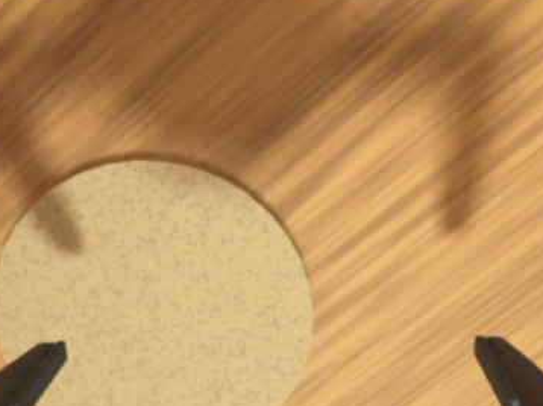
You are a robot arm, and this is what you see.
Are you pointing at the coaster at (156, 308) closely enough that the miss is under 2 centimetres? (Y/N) N
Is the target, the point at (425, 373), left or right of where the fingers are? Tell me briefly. right
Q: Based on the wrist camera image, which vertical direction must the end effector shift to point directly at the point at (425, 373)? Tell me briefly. Down, in the image.
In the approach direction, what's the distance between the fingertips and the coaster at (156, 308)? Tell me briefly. Approximately 3.5 centimetres.
